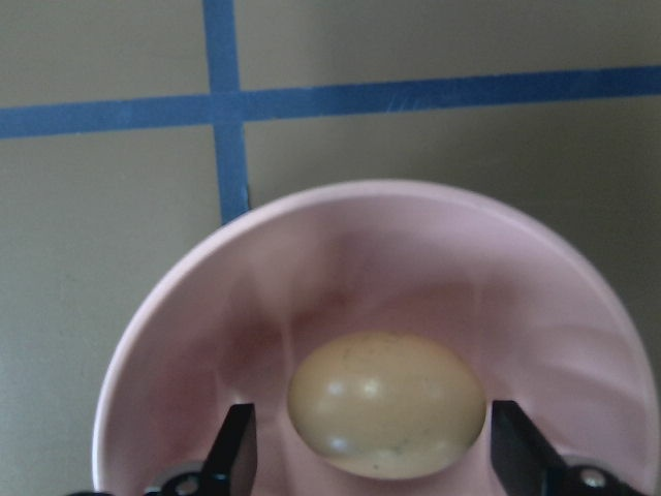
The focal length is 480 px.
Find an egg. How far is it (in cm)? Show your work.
Pixel: (386, 403)
Endpoints: (289, 392), (484, 417)
Size in pixels = sqrt((484 - 289)**2 + (417 - 392)**2) = 197 px
True size ~ 5.7 cm
Distance = focal length * true size / size in pixels = 480 * 5.7 / 197 = 13.9 cm
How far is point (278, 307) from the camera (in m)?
0.153
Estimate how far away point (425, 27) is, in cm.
15.7
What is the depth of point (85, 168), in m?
0.157
